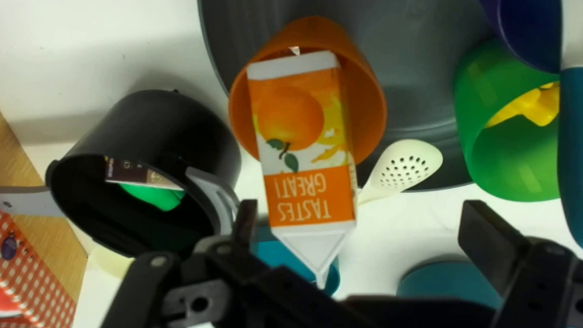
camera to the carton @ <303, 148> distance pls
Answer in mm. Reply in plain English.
The distance from the camera to the carton @ <303, 148> is 167 mm.
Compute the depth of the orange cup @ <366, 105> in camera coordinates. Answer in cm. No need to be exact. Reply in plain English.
In this image, the depth of the orange cup @ <366, 105> is roughly 19 cm.
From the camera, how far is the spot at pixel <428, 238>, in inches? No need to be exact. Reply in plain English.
The spot at pixel <428, 238> appears at a camera distance of 14 in.
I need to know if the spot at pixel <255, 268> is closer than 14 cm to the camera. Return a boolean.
true
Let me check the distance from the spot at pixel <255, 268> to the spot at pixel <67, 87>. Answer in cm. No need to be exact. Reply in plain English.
The real-world distance between the spot at pixel <255, 268> and the spot at pixel <67, 87> is approximately 27 cm.
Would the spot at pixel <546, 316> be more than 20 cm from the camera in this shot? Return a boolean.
false
